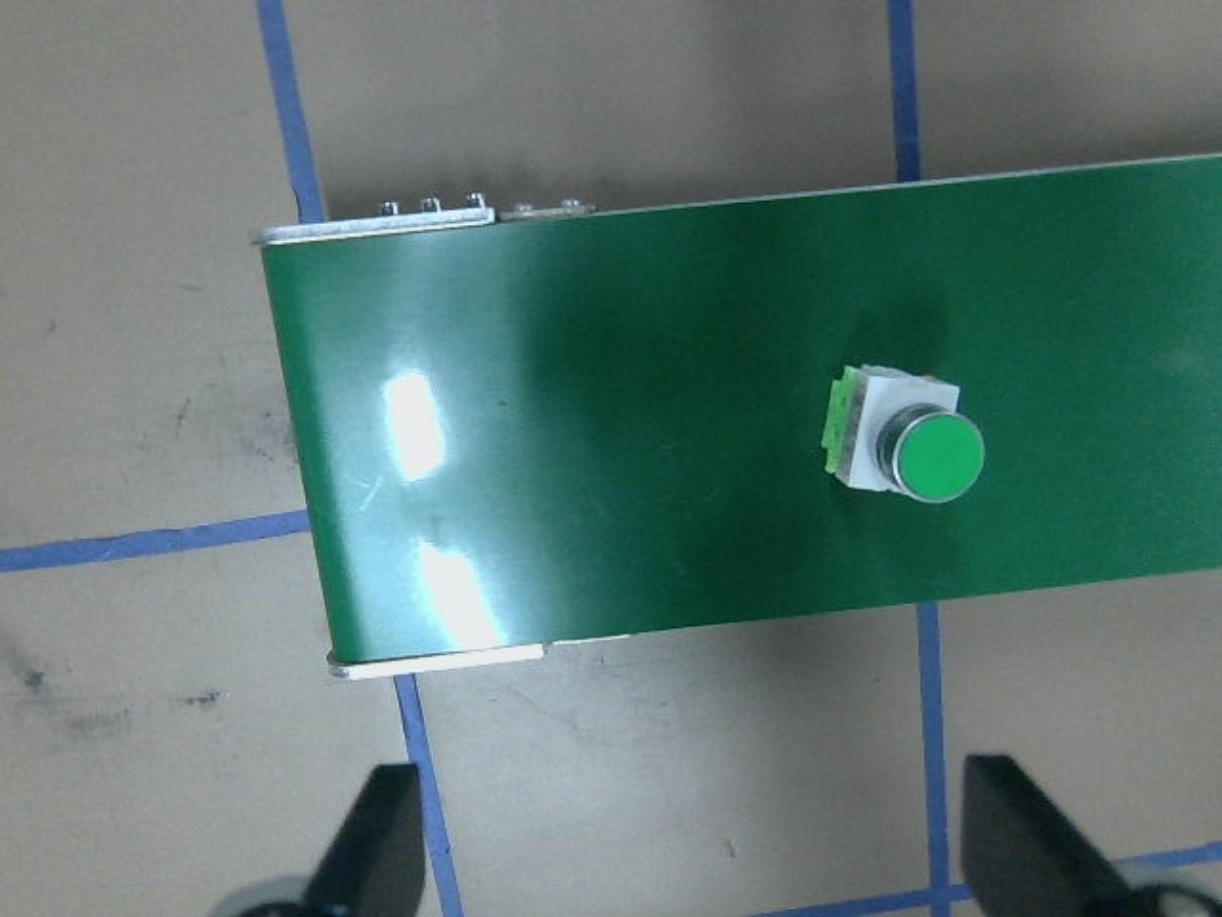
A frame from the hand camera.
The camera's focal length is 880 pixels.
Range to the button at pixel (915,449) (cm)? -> Looking through the camera, the button at pixel (915,449) is about 26.2 cm away.
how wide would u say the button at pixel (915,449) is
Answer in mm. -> In reality, the button at pixel (915,449) is 27 mm wide.
